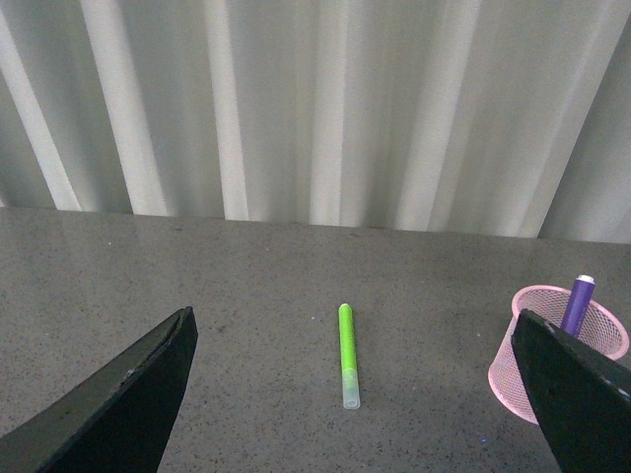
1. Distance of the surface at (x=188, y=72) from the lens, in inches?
22.6 in.
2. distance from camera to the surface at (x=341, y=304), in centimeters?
48.2 cm.
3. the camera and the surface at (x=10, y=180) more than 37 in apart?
No.
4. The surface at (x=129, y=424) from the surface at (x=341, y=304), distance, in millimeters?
419 mm.
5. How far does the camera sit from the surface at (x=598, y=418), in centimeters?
7.3 cm.
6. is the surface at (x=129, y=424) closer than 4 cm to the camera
No.
